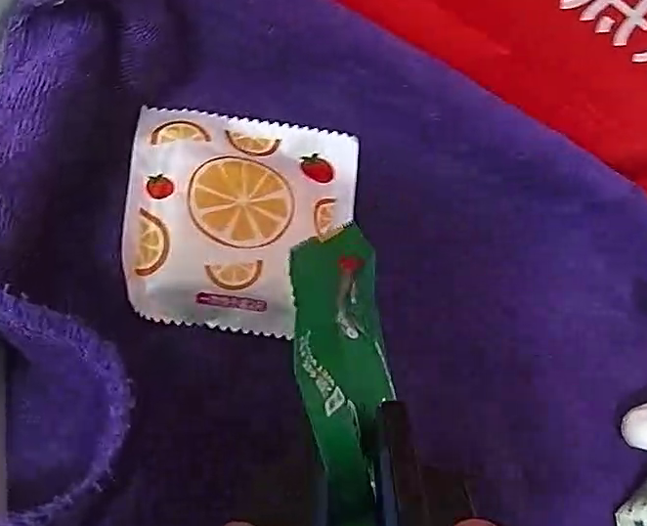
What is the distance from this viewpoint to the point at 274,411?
0.150 m

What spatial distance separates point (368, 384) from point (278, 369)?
0.044m

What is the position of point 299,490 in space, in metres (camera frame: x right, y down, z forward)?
(-0.004, 0.034, 0.085)

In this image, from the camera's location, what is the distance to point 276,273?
0.515 ft

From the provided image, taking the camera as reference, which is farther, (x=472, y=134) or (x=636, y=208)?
(x=636, y=208)

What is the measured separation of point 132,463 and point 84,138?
0.074 meters

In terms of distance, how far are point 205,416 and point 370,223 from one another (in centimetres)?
7.5

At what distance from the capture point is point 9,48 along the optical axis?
4.62 inches

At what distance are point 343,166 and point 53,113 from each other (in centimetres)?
8.8

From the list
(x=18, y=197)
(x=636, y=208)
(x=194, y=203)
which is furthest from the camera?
(x=636, y=208)

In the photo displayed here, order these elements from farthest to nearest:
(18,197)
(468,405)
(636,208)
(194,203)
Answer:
(636,208) > (468,405) > (194,203) > (18,197)

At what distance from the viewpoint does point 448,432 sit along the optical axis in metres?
0.170

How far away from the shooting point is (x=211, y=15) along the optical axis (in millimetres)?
154

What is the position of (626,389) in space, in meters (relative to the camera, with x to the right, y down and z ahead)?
(0.123, 0.052, 0.220)

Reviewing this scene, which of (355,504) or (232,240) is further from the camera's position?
(232,240)

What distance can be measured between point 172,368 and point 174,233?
3.4 cm

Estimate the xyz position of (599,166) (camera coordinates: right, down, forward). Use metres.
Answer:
(0.101, -0.036, 0.204)

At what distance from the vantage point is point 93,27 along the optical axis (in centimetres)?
12.4

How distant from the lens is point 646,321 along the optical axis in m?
0.236

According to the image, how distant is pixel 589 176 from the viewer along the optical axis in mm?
203

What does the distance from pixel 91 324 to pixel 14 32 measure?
0.069 m

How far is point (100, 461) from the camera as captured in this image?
0.318ft

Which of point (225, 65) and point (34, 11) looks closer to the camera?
point (34, 11)
